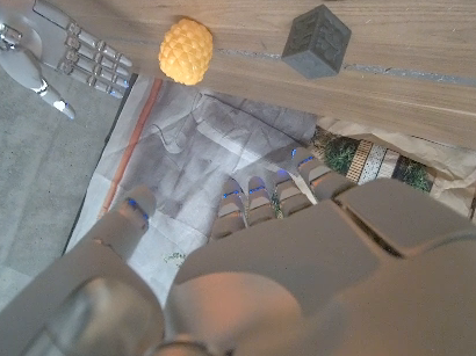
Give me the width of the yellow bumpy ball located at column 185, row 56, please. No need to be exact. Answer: 8 cm
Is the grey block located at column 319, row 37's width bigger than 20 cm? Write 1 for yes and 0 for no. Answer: 0
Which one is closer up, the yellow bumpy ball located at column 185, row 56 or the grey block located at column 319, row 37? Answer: the grey block
